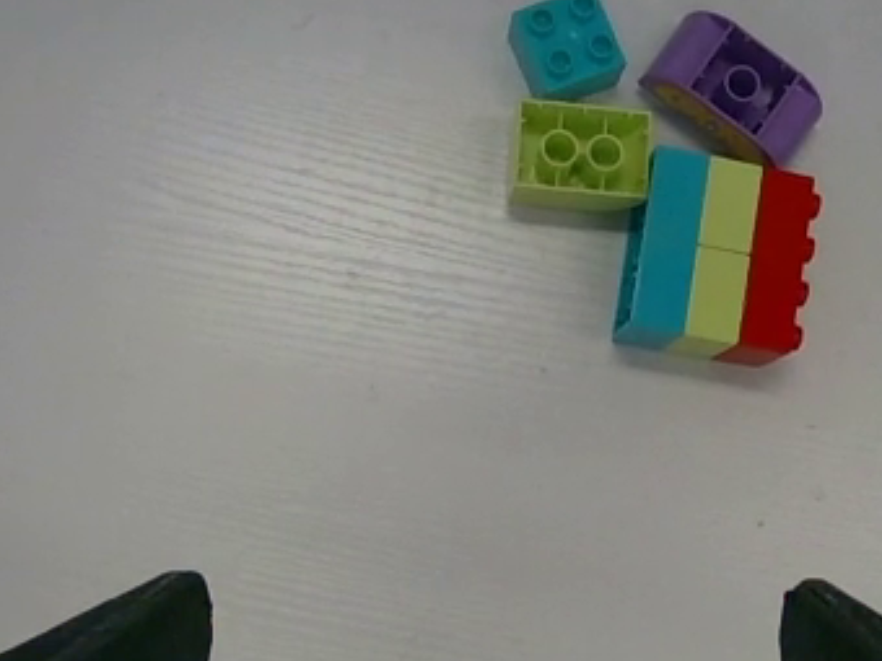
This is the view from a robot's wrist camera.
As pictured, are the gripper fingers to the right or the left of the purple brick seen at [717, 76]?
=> left
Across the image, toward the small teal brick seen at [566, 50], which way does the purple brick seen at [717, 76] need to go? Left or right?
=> left
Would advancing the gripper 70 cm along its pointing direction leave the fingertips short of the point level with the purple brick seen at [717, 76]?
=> no
